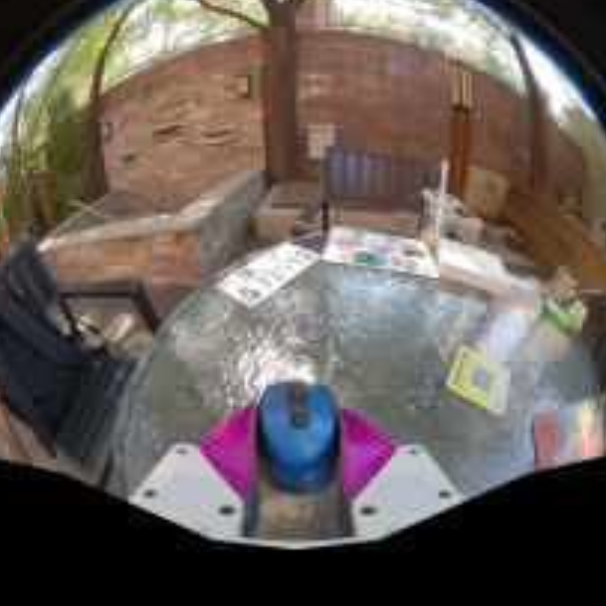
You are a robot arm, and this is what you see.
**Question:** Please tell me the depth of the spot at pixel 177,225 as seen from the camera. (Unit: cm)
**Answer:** Depth: 137.7 centimeters.

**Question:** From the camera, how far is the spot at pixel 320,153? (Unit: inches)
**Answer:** Depth: 105.9 inches.

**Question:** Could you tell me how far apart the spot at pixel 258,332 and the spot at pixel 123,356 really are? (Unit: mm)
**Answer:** I get 603 millimeters.

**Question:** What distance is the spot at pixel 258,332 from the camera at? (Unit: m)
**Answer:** 0.318 meters or so.

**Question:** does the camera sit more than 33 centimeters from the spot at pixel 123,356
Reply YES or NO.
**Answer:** YES

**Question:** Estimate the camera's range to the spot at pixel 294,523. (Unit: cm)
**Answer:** It's 15.0 centimeters away.

